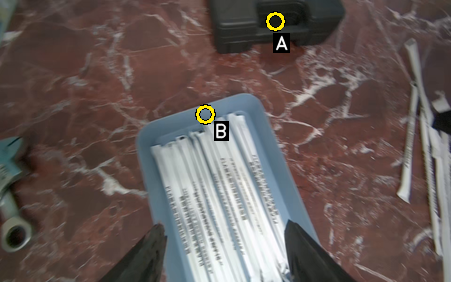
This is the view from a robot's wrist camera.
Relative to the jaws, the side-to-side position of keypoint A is 3.6 in to the right.
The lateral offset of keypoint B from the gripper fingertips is 1.2 in to the left.
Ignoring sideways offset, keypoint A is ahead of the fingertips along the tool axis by 11.3 in.
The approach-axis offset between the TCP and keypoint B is 7.0 in.
